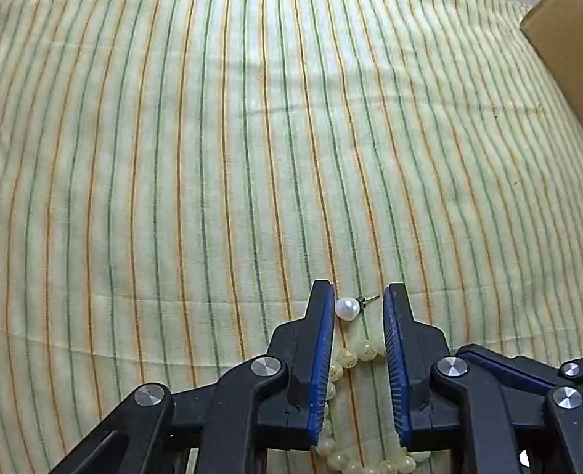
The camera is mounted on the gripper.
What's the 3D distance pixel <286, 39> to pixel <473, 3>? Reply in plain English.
Best guess: 15.5 centimeters.

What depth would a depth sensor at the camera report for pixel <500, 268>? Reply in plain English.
Depth: 15.6 centimeters.

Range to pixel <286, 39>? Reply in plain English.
Close to 16.9 centimeters.

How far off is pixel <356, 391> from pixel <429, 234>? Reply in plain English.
Around 7.2 centimeters.

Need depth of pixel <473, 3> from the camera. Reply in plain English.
Roughly 21.2 centimeters.

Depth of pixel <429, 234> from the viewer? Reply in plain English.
15.4 centimeters.

